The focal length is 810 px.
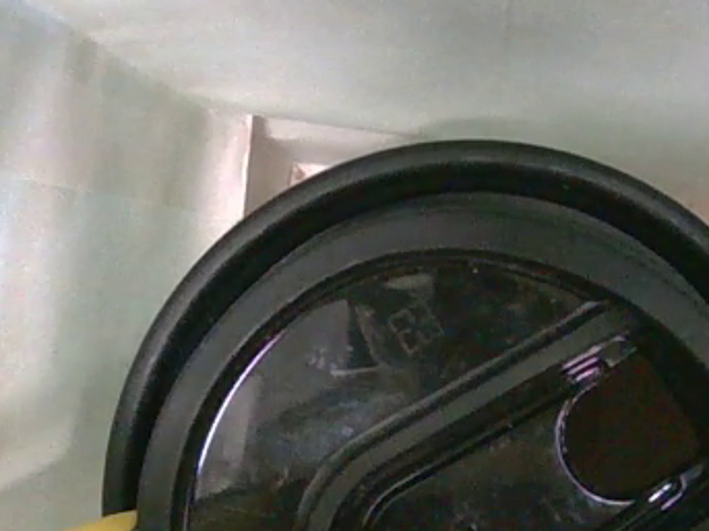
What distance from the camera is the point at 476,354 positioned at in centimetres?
9.1

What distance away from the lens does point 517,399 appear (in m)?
0.088

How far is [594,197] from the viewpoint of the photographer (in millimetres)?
94

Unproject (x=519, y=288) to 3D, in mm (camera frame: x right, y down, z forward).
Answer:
(19, 3, 91)

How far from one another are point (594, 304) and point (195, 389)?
0.150ft

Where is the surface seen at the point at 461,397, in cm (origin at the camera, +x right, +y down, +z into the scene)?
(1.2, 1.5, 8.9)

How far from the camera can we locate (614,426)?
0.089 m

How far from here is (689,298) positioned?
85 millimetres

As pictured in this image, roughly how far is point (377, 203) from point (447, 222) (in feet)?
0.035

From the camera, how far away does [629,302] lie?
0.086m

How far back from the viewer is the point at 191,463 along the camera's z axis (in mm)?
92

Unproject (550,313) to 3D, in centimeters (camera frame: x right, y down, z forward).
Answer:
(2.2, 0.5, 9.0)

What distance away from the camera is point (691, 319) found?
84 millimetres

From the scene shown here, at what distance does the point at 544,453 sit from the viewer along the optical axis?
0.089 metres
